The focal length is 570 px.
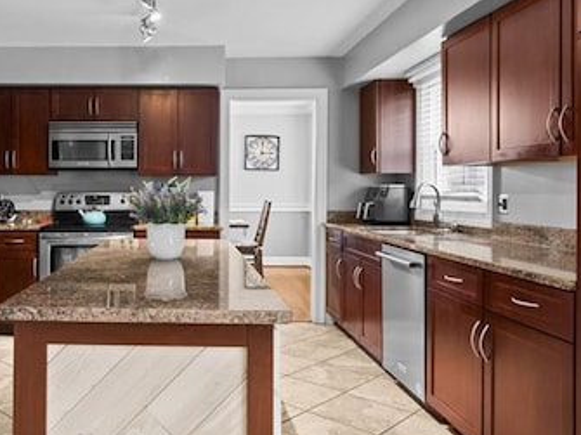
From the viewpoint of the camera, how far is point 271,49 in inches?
198

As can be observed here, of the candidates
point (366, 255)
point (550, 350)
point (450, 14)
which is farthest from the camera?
point (366, 255)

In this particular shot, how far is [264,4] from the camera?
151 inches

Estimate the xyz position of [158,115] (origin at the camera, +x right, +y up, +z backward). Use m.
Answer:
(-1.17, 0.91, -4.95)

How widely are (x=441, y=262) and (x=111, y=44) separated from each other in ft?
10.6

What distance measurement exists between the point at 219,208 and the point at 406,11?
7.68ft

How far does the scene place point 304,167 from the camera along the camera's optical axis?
903cm

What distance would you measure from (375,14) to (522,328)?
2.59m

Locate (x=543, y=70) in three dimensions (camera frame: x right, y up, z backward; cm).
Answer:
(110, 66, -279)

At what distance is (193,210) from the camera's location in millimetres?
2276

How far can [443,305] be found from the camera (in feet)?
10.2

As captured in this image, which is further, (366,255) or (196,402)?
(366,255)

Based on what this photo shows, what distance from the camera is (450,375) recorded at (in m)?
3.06

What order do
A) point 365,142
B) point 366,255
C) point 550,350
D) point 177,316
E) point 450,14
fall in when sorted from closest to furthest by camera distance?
point 177,316
point 550,350
point 450,14
point 366,255
point 365,142

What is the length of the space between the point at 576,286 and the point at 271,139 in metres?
7.12

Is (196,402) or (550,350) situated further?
(550,350)

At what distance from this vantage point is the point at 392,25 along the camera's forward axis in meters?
4.14

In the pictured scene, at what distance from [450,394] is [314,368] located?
118cm

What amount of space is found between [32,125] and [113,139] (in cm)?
76

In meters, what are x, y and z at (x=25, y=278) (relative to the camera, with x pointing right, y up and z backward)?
(-2.20, -0.51, -4.45)

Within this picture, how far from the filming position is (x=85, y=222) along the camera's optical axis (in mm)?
4983

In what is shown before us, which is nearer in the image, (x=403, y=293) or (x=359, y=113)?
(x=403, y=293)

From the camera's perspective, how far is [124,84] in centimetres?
481
